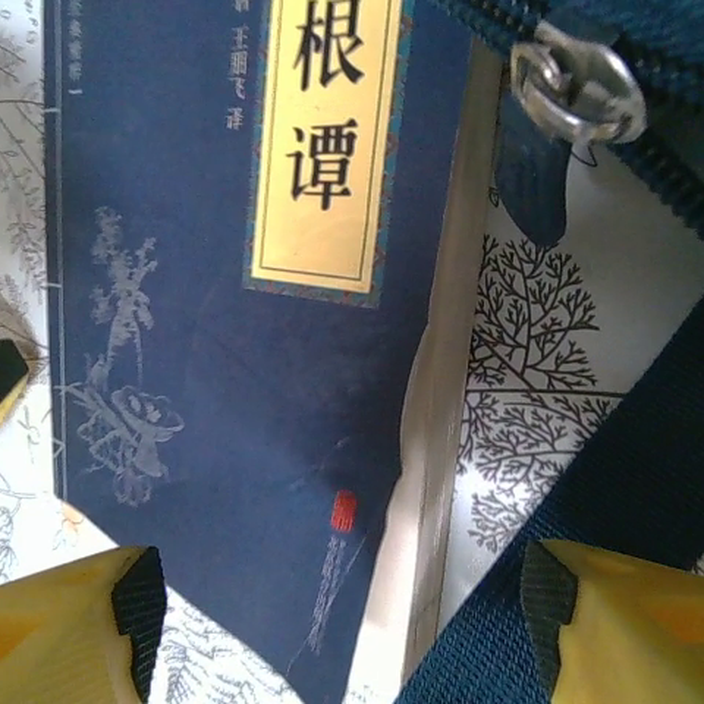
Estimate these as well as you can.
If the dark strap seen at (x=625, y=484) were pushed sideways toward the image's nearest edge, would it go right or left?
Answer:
Right
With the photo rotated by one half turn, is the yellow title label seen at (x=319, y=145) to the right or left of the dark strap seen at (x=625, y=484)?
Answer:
Right
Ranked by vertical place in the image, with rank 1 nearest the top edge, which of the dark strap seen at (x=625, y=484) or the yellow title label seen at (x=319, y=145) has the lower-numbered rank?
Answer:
The yellow title label
